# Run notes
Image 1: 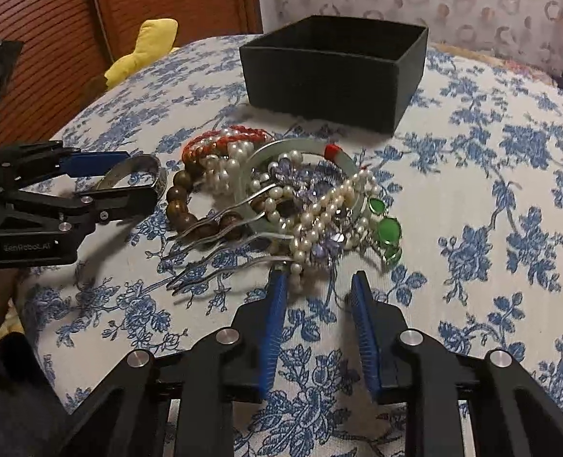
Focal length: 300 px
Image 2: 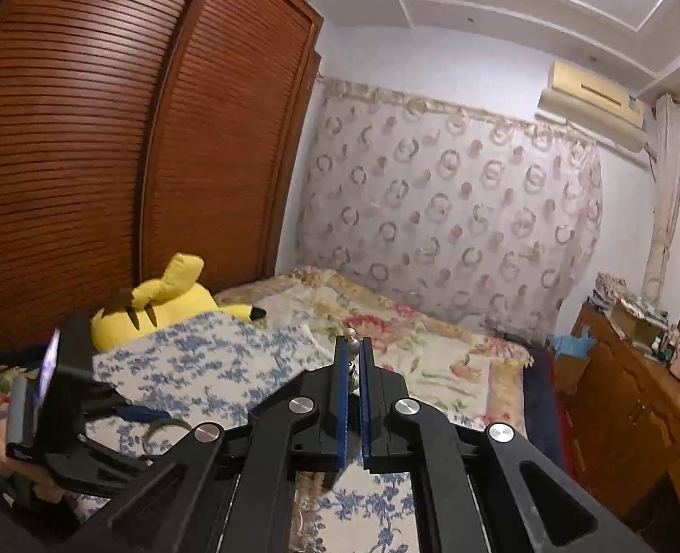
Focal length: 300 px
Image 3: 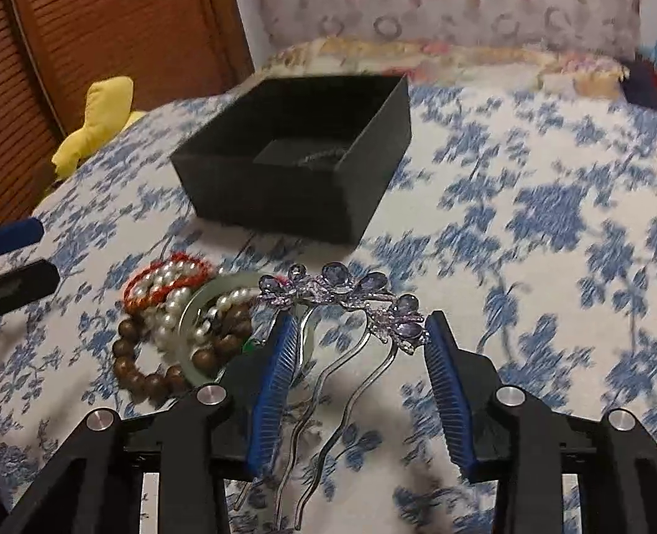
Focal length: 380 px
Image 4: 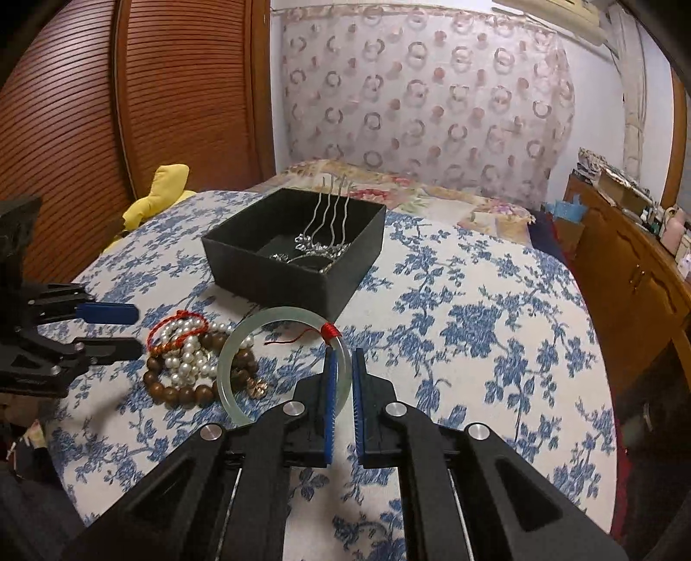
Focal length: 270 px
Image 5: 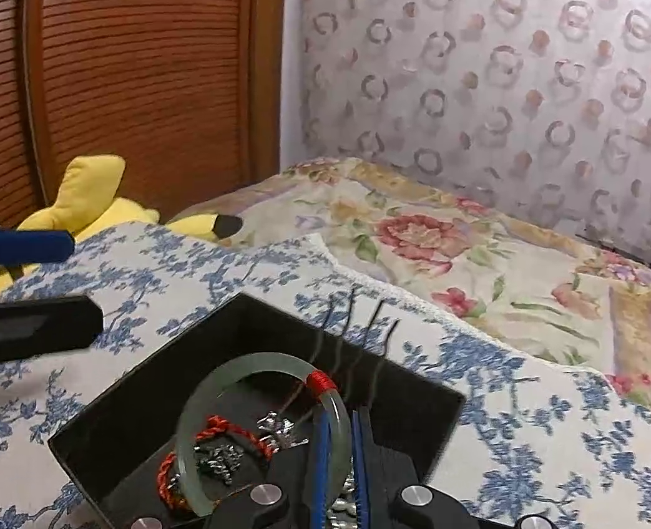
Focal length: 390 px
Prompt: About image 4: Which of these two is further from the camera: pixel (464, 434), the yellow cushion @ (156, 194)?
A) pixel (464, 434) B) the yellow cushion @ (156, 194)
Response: B)

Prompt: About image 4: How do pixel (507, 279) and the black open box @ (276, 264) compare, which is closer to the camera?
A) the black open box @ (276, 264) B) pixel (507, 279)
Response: A)

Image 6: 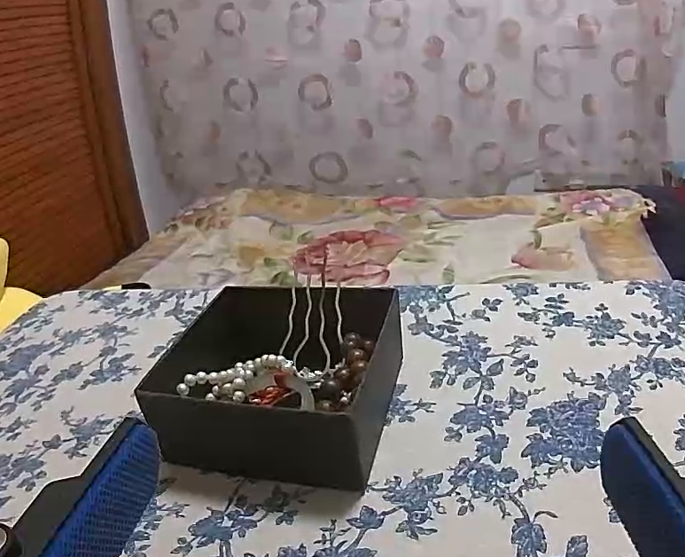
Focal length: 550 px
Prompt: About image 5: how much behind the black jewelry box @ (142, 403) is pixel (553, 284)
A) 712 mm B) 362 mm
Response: A)

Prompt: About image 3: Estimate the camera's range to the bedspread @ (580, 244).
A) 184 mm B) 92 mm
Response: A)

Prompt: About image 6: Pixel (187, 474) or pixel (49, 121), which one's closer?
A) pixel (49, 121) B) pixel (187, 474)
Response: B)

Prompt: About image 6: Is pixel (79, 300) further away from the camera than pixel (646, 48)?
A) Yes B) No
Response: B)

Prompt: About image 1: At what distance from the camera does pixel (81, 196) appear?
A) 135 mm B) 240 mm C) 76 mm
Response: A)

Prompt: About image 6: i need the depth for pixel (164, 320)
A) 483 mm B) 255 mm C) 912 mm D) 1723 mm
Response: A)

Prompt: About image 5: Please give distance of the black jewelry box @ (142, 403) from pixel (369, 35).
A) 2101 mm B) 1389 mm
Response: A)

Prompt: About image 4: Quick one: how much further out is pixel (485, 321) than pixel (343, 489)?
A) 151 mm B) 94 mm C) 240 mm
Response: B)

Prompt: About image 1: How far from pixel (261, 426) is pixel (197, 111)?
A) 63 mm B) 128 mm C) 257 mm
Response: C)

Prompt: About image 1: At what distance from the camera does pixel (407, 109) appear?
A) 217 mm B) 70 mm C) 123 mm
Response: A)

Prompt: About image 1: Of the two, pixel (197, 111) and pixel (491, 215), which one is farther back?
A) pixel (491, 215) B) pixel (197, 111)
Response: B)

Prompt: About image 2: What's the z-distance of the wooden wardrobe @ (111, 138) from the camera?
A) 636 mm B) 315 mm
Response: A)

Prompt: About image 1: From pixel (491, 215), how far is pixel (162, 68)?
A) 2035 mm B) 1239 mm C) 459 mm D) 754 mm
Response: C)

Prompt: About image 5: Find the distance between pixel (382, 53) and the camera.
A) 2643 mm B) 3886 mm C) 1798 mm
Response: C)

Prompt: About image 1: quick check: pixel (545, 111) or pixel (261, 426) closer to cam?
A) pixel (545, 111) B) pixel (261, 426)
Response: B)

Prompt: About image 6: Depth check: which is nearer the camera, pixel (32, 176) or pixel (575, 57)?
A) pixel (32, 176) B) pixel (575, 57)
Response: A)

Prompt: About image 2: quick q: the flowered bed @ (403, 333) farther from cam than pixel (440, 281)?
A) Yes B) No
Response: B)

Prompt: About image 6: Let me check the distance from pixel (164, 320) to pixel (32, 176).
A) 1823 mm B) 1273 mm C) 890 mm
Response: C)

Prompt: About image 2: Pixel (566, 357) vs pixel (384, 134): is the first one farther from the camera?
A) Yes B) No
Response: B)

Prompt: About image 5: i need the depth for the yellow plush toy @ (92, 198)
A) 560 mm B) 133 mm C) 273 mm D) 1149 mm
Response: A)

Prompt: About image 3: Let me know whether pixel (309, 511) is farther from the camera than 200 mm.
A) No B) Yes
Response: A)

